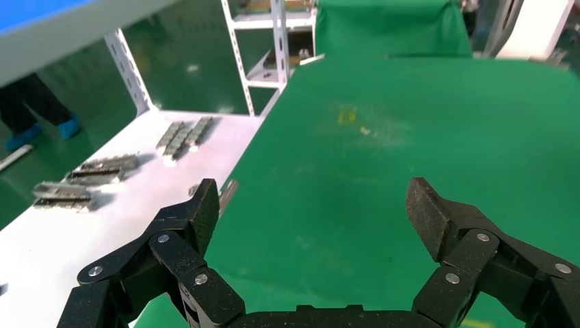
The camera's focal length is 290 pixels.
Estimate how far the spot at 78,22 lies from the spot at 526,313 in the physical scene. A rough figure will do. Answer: 37 cm
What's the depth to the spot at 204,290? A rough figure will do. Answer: 8 cm
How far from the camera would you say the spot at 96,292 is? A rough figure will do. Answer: 8 cm
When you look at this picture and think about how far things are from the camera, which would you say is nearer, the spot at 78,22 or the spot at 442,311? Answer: the spot at 442,311
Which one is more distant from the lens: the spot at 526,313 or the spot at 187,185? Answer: the spot at 187,185
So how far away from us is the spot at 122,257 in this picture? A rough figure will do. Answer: 10 cm
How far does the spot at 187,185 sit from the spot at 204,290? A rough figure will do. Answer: 56 cm
